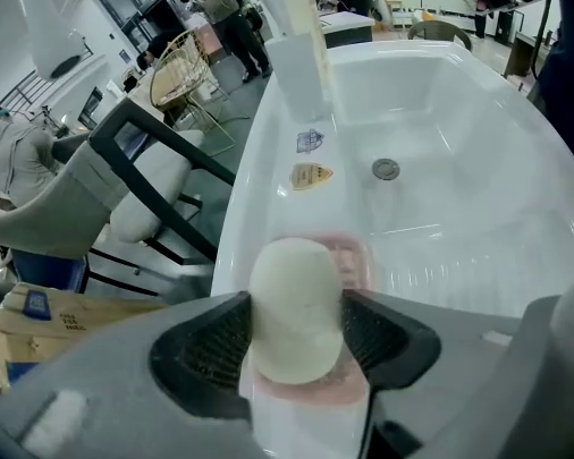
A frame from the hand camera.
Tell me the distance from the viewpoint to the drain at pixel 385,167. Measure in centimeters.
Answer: approximately 31.6 centimeters
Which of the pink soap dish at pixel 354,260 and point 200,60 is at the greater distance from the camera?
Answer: point 200,60
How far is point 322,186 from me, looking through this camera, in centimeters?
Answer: approximately 16.8 centimeters
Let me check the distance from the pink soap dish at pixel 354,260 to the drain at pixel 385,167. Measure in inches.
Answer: approximately 11.0 inches
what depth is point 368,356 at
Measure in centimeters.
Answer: approximately 6.8 centimeters
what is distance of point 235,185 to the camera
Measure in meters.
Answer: approximately 0.172 meters
